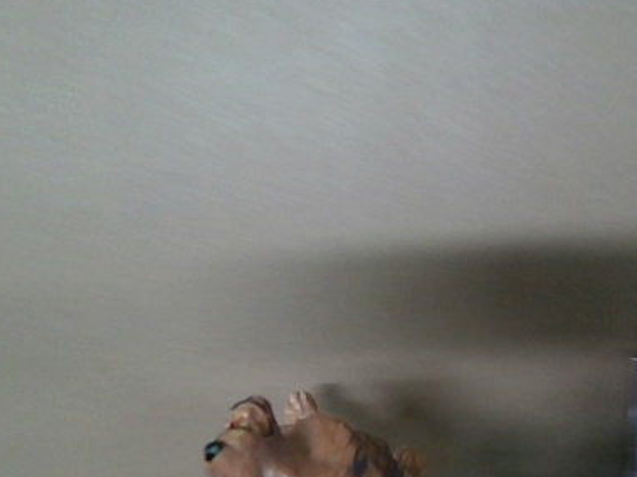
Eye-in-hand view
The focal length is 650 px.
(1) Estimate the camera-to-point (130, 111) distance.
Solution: 19.0 centimeters.
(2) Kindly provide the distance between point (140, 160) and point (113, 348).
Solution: 5.7 centimeters.
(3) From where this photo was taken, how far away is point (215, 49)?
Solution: 18.3 centimeters.
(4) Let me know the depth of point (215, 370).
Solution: 19.4 centimeters.
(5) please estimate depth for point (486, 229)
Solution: 17.2 centimeters.
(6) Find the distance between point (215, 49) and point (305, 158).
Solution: 3.7 centimeters.
